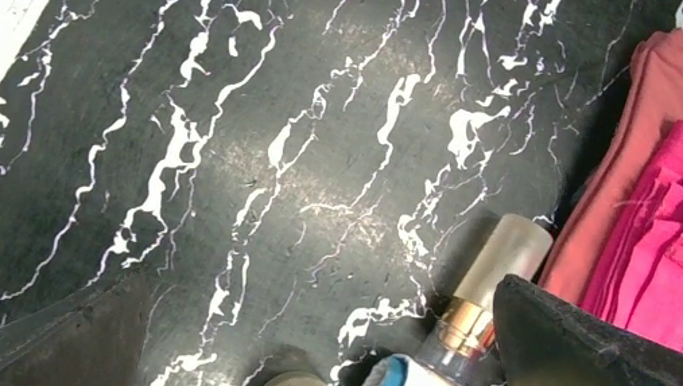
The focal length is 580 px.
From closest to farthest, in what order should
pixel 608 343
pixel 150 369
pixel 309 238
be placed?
pixel 608 343 → pixel 150 369 → pixel 309 238

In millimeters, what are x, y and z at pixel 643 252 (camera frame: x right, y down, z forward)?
(203, 40, 393)

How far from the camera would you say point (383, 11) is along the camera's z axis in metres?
0.379

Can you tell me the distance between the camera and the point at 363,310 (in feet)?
1.239

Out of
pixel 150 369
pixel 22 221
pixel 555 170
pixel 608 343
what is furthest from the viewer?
pixel 555 170

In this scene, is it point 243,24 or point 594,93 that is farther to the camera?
point 594,93

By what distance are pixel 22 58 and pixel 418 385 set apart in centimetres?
29.2

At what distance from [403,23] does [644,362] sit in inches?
12.87

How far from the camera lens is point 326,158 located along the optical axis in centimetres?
36.7

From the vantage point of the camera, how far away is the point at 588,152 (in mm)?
439

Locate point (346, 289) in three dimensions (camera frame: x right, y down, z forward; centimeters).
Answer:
(0.3, 6.3, 37.4)

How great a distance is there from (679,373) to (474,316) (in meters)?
0.292

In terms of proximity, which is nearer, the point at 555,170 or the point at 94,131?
the point at 94,131

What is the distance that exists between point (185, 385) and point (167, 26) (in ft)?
0.689

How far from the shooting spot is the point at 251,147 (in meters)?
0.351

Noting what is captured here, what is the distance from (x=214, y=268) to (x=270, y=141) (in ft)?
0.272

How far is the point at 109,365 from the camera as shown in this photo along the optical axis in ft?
0.396

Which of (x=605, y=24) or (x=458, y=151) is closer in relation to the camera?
(x=458, y=151)

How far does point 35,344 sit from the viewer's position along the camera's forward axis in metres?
0.091

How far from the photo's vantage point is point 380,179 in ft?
1.249

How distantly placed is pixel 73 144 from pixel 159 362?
5.25 inches

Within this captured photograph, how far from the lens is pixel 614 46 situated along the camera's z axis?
1.460ft

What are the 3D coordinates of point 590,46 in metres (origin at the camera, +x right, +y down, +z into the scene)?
(0.184, -0.108, 0.437)
